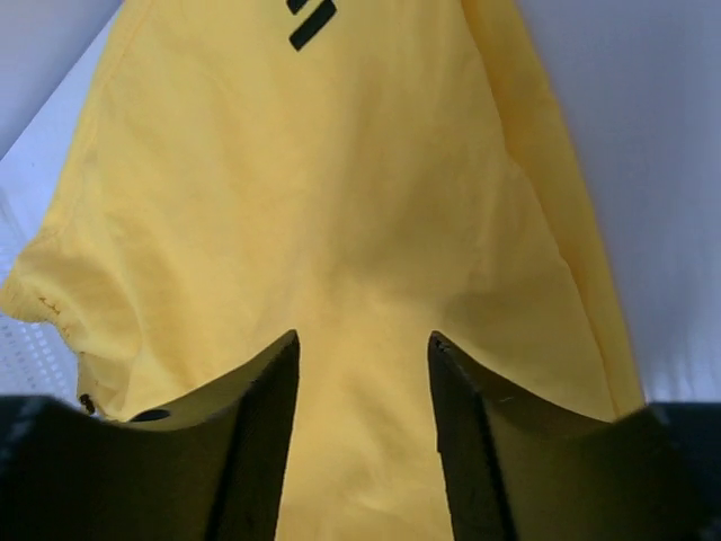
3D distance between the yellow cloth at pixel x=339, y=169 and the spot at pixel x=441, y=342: 0.069 metres.
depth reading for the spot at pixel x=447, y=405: 0.110 metres.
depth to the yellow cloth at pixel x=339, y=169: 0.154 metres.
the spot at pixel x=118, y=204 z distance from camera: 0.270 metres.
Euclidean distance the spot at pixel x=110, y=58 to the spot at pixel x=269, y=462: 0.228 metres.
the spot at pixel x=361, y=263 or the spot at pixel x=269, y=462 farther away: The spot at pixel x=361, y=263.
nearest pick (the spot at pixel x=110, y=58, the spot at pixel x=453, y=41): The spot at pixel x=453, y=41.
